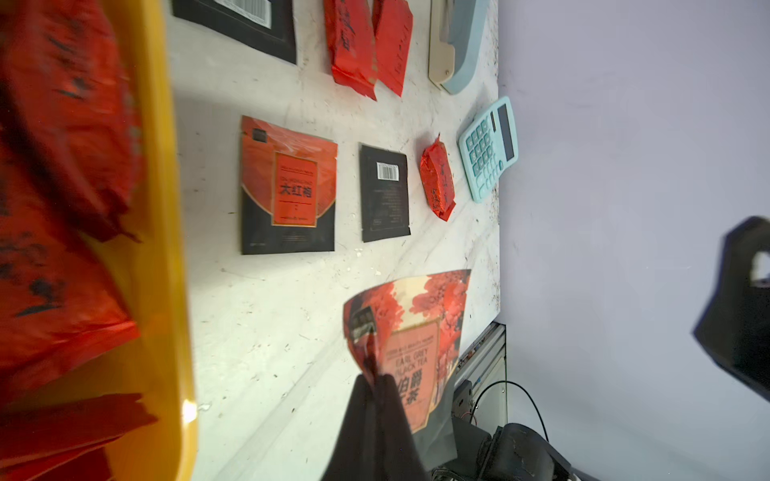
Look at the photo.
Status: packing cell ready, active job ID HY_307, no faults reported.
Prompt: From the camera, how far is the yellow storage box seen at (167, 208)?
Response: 0.100 m

Prompt: Before the grasp: does the orange-fronted sachet seen at (288, 187) fit within a 0.1 m grip aperture?
Response: yep

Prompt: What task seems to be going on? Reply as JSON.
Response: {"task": "picking up and sorting small sachets on a table"}

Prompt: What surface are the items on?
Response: A white, marble-patterned tabletop

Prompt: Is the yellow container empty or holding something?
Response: It is holding several red packets.

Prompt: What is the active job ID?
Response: The active job ID is HY_307.

Prompt: depth of the orange-fronted sachet seen at (288, 187)
Response: 0.205 m

